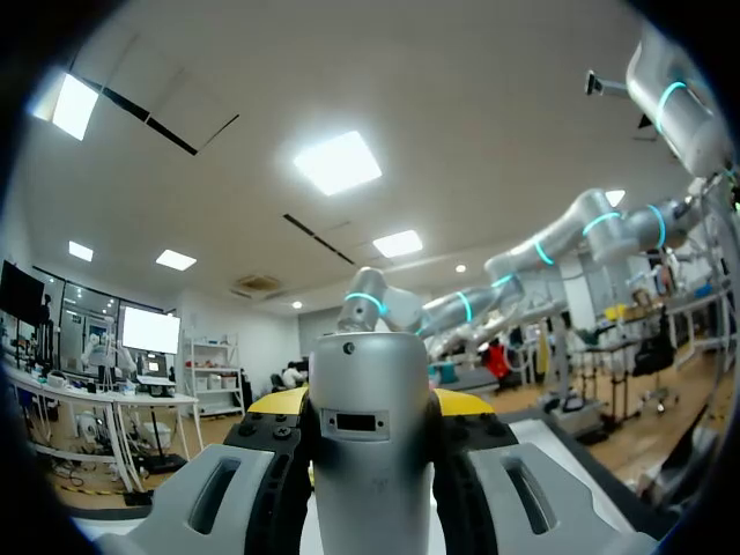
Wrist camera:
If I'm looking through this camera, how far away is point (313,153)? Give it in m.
Maybe 1.72 metres.
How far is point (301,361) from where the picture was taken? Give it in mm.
I'd say 5645 millimetres.
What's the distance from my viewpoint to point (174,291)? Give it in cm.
It's roughly 400 centimetres from the lens.
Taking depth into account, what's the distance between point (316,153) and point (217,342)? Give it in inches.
Looks like 169 inches.
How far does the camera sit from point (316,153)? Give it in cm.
Approximately 172 centimetres.
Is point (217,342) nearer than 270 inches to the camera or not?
yes
